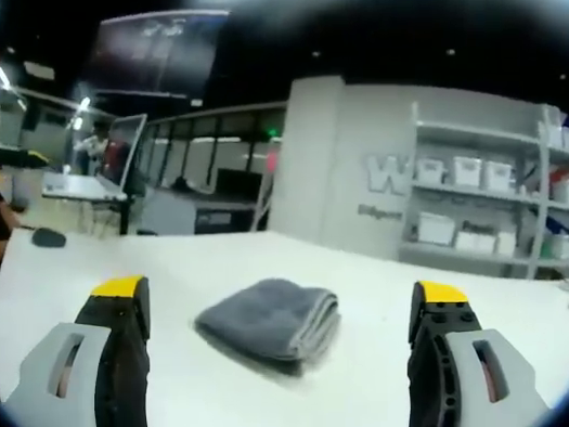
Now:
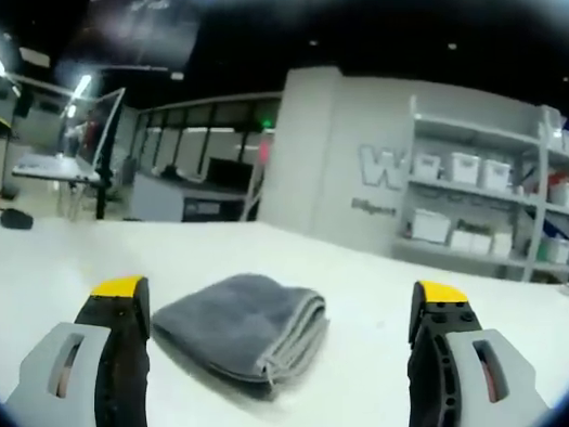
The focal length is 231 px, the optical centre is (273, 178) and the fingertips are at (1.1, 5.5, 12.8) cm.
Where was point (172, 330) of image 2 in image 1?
[215, 325]
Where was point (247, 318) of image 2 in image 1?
[275, 313]
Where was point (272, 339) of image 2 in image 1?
[297, 328]
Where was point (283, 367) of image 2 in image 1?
[309, 348]
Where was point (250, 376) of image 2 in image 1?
[283, 355]
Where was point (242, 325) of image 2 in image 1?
[272, 318]
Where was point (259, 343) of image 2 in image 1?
[287, 331]
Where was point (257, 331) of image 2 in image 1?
[284, 322]
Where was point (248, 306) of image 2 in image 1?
[275, 303]
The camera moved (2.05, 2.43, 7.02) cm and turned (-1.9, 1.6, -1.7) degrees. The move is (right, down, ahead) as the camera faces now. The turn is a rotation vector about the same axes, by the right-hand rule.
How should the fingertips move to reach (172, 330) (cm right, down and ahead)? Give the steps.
In image 1: (215, 325)
Lens distortion: too large to triangulate
Depth by eye ≈ 19.1 cm
Right of the camera ≈ -10.8 cm
Down from the camera ≈ 16.3 cm
Offset = (right, down, depth) - fingertips = (-10.8, 16.3, 19.1) - (1.1, 5.5, 12.8) = (-11.9, 10.8, 6.3) cm
Between the fingers? no
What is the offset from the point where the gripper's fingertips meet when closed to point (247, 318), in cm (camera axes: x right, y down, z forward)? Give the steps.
In image 1: (275, 313)
Lens distortion: too large to triangulate
Depth by eye ≈ 23.5 cm
Right of the camera ≈ -3.0 cm
Down from the camera ≈ 16.4 cm
Offset = (right, down, depth) - fingertips = (-3.0, 16.4, 23.5) - (1.1, 5.5, 12.8) = (-4.1, 10.9, 10.7) cm
Between the fingers? no
